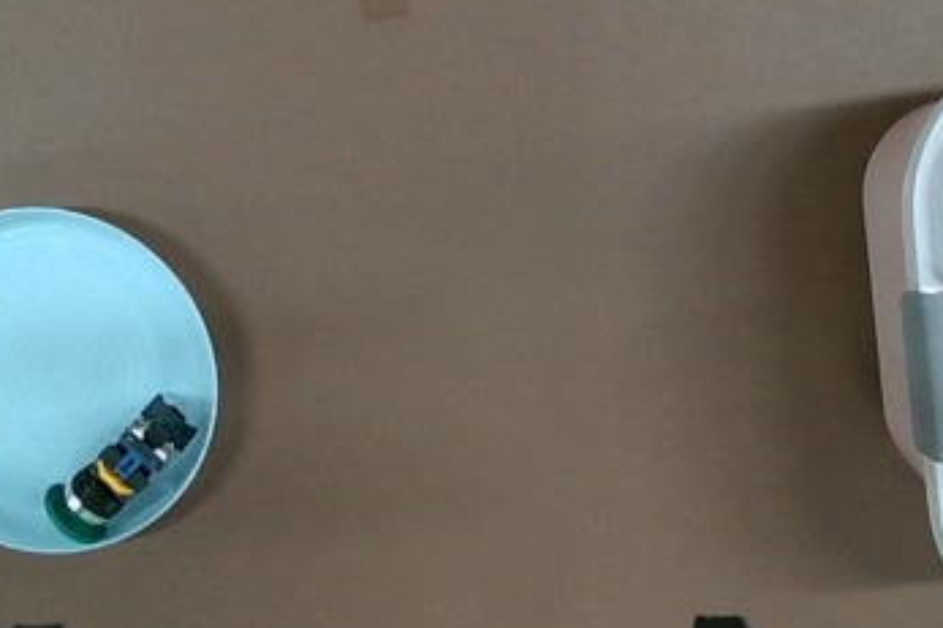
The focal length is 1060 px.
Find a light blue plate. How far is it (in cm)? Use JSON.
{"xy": [39, 324], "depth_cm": 56.3}
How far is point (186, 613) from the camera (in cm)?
57.9
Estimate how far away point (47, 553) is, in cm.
55.6
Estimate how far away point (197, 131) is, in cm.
55.0
